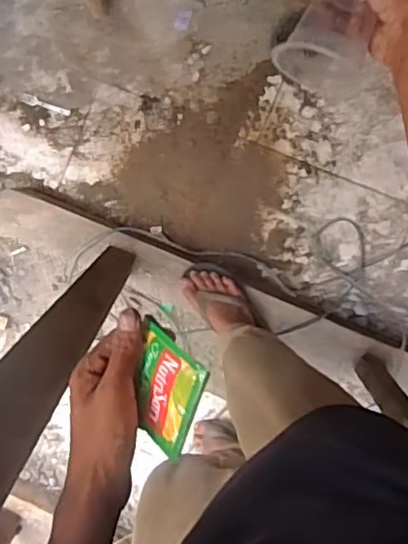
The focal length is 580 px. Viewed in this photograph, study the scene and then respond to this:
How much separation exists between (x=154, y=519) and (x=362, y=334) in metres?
0.696

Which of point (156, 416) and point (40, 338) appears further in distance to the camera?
point (40, 338)

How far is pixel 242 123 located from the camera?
136.7 cm

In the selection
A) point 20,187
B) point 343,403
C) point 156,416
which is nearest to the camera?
point 156,416

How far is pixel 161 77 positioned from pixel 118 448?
3.554ft

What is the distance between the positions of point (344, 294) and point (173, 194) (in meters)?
0.451

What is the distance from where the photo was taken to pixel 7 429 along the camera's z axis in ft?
1.681

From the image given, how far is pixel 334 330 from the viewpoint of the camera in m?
1.344

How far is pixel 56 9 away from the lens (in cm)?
131.4

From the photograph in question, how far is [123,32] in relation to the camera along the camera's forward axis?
131.6cm

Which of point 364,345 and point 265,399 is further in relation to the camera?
point 364,345

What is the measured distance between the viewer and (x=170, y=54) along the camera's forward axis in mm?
1337

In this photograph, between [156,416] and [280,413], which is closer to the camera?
[156,416]

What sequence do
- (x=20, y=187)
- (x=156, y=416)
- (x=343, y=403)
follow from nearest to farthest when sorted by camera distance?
(x=156, y=416), (x=343, y=403), (x=20, y=187)

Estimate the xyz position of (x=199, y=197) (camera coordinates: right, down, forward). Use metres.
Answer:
(-0.013, -0.180, 1.371)

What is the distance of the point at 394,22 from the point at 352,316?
968 mm

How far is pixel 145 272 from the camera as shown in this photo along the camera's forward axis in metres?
1.318

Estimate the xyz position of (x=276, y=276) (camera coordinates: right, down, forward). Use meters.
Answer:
(0.165, 0.004, 1.406)

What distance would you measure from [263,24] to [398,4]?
0.905m

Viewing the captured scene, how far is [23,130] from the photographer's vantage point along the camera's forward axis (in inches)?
52.93

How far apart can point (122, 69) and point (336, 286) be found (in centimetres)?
71.0

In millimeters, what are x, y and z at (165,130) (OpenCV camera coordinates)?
(-92, -338, 1356)

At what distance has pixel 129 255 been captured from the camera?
4.185ft
